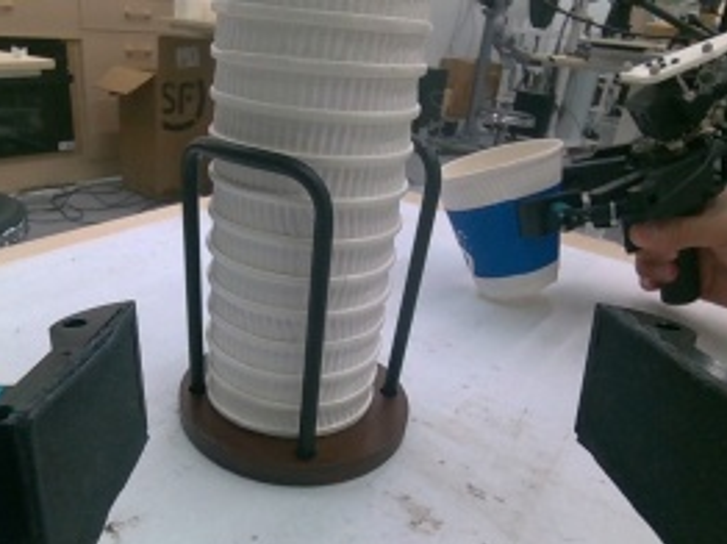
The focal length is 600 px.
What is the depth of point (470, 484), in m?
0.26
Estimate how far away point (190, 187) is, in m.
0.23
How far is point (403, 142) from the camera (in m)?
0.21
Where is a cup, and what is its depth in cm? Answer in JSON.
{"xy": [506, 173], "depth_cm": 38.2}
